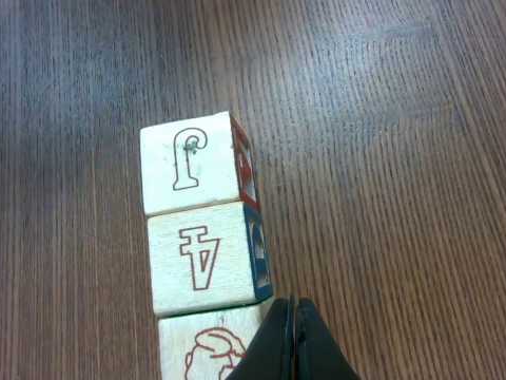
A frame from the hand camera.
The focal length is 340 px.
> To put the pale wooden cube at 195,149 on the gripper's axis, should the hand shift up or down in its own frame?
up
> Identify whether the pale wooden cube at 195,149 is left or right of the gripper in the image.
left
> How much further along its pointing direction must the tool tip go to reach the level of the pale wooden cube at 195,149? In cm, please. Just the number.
3.0
